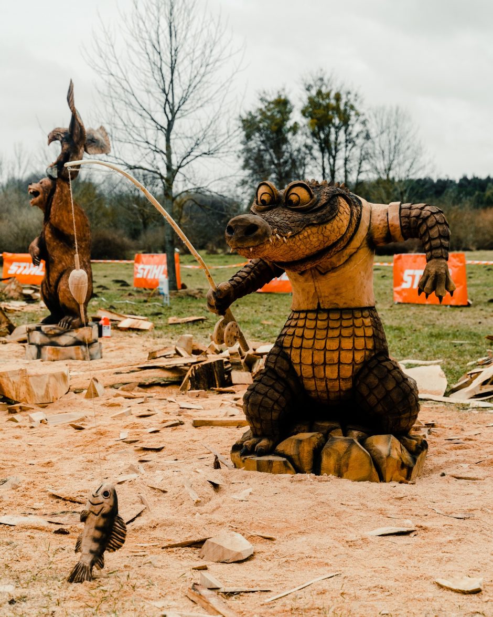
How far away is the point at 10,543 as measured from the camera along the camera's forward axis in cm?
219

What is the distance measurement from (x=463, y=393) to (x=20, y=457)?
3.68 m

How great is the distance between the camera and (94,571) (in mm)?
1890

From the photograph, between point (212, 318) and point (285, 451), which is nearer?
point (285, 451)

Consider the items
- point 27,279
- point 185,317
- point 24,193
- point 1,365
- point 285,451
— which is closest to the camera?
point 285,451

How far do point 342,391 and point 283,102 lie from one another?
75.8ft

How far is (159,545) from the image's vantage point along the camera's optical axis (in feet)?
7.18

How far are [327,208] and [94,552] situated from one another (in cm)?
181

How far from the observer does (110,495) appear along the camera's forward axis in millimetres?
1841

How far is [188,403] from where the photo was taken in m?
5.11

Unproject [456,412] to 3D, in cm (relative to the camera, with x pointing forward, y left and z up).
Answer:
(470, -165, -82)

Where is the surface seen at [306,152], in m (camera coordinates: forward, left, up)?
(24.70, -2.47, 6.49)

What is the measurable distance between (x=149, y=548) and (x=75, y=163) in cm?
170

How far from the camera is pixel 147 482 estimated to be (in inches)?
114

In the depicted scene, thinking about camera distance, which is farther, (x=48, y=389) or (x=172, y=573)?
(x=48, y=389)

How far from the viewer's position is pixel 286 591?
1792mm

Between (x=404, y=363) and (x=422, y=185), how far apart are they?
3122cm

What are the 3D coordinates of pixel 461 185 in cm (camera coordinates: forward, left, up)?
(4434, -1601, 919)

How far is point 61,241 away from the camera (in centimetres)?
742

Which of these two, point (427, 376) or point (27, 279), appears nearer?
point (427, 376)

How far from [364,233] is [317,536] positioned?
58.8 inches

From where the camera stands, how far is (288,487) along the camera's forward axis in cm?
273

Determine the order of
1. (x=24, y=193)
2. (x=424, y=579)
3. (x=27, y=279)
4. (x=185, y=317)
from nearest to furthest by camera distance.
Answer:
(x=424, y=579) < (x=185, y=317) < (x=27, y=279) < (x=24, y=193)
